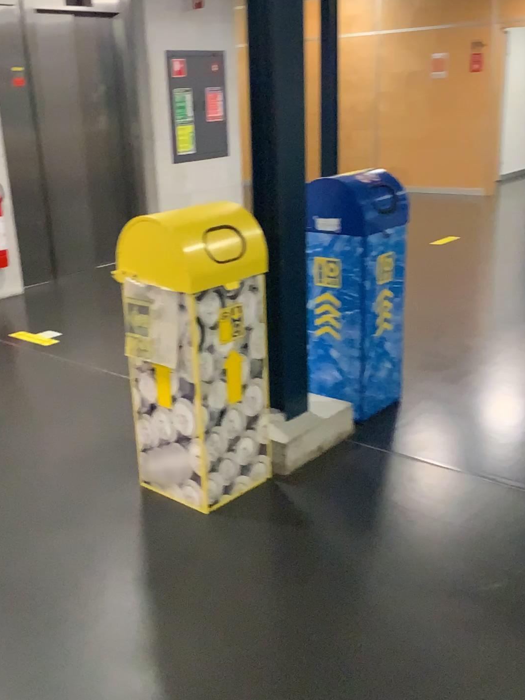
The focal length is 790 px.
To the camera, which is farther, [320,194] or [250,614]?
[320,194]

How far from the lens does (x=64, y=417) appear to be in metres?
3.70

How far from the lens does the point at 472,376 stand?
13.2ft

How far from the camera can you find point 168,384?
280cm

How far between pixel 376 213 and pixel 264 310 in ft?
2.15

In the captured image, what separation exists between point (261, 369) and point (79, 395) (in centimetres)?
136

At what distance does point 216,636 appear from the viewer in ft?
7.20

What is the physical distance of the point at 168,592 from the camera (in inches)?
94.2

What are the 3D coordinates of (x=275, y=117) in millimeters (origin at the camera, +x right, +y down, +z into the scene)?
(51, -884, 3004)

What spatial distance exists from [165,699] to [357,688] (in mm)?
485

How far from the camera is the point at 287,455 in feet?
10.3

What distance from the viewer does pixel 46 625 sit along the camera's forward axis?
2.25m

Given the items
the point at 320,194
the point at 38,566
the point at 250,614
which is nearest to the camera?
the point at 250,614

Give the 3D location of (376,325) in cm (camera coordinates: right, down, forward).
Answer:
(49, -11, 342)

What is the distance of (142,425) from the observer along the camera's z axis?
2.93 meters

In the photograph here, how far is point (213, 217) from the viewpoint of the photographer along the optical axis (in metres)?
2.71

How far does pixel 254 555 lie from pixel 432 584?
0.57 meters

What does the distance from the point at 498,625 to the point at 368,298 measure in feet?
5.23

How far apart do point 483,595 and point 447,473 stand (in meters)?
0.77

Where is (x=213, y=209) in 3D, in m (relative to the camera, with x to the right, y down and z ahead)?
(-0.17, -0.48, 2.70)

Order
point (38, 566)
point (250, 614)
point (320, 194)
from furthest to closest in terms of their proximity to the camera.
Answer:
1. point (320, 194)
2. point (38, 566)
3. point (250, 614)
